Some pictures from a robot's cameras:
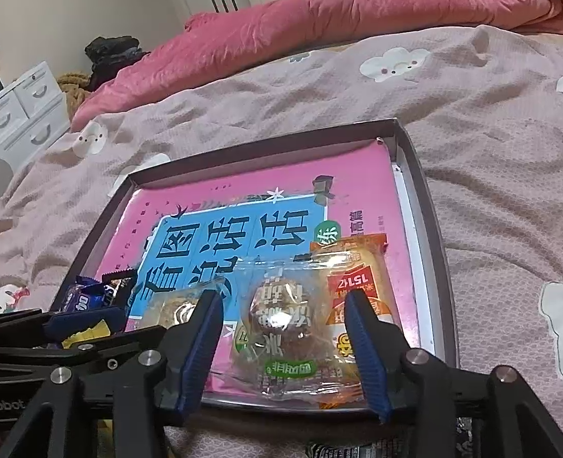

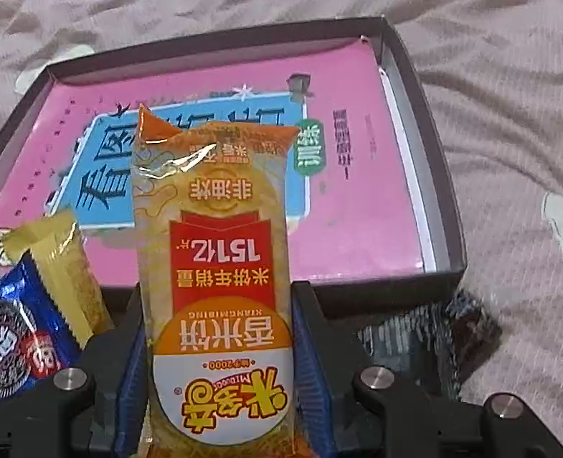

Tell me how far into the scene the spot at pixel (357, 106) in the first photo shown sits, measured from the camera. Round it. 30 centimetres.
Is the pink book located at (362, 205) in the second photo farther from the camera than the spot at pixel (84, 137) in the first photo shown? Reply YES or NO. NO.
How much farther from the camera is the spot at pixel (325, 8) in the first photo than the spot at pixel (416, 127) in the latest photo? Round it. 28 centimetres.
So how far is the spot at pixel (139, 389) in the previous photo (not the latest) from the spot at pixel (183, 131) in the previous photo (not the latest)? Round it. 39 centimetres.
